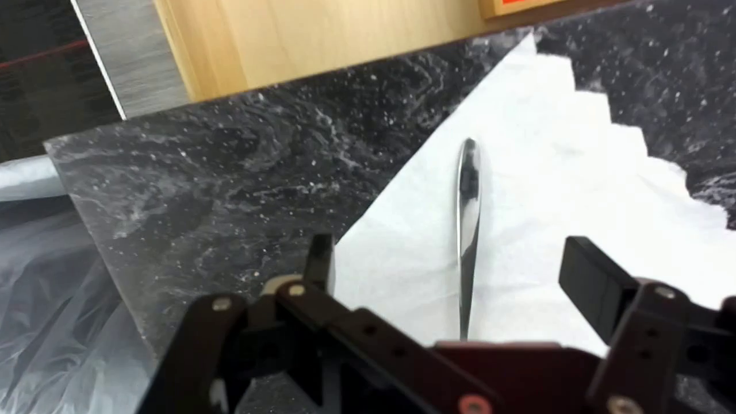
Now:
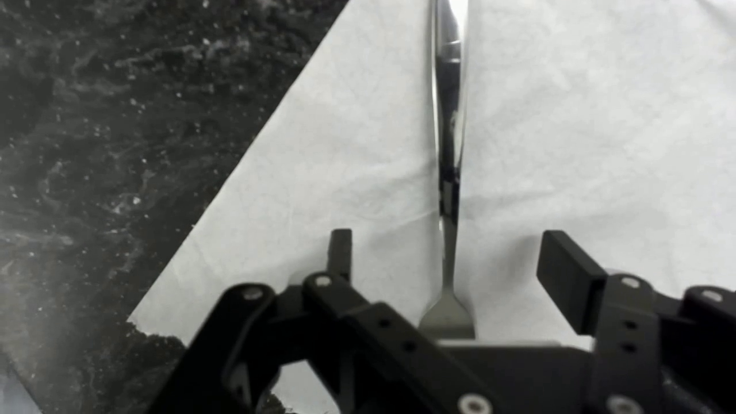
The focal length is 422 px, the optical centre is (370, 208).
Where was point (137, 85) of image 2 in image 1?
[266, 206]
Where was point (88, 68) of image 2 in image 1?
[236, 195]
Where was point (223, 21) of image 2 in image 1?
[323, 173]
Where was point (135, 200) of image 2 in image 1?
[256, 273]
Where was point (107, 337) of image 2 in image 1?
hidden
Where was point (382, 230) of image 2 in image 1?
[419, 302]
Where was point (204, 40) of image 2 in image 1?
[311, 183]
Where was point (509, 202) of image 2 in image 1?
[508, 290]
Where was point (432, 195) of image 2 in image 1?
[455, 282]
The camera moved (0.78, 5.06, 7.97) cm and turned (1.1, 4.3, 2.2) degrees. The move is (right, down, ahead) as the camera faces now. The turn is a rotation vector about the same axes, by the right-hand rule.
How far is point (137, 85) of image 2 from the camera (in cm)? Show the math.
Same point in image 1: (266, 206)
Lens distortion: small
With the camera's turn undone = (266, 206) rotated by (-1.1, -4.3, -2.2) degrees = (232, 219)
Shift in y = 219 - 85 = 134 px
Pixels from centre = 219 - 208 = 11 px
Depth = (focal length * move down - pixels from centre * move ahead) / shift = (422 * 5.06 - 11 * 7.97) / 134 = (2135.32 - 87.67) / 134 = 2047.65 / 134 = 15.3 cm
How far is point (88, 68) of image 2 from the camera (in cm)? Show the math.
Same point in image 1: (236, 195)
Lens distortion: small
With the camera's turn undone = (236, 195) rotated by (-1.1, -4.3, -2.2) degrees = (200, 209)
Shift in y = 209 - 68 = 141 px
Pixels from centre = 209 - 208 = 1 px
Depth = (focal length * move down - pixels from centre * move ahead) / shift = (422 * 5.06 - 1 * 7.97) / 141 = (2135.32 - 7.97) / 141 = 2127.35 / 141 = 15.1 cm
